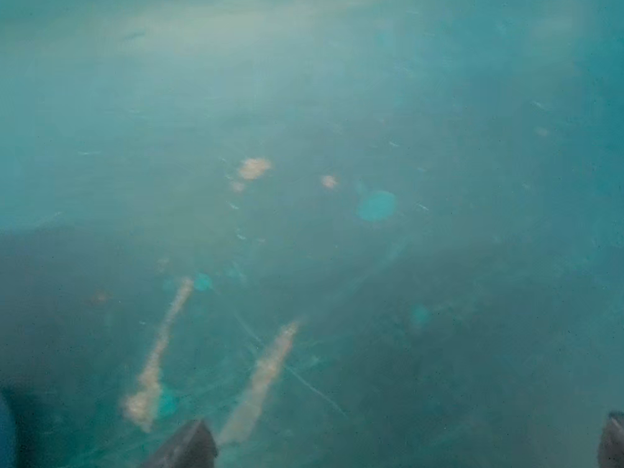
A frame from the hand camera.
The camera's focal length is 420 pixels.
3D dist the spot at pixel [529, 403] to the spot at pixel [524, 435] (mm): 12
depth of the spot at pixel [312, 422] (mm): 170
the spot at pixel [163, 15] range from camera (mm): 303
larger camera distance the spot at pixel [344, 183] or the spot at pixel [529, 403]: spot at pixel [344, 183]
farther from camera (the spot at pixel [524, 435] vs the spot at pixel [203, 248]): spot at pixel [203, 248]
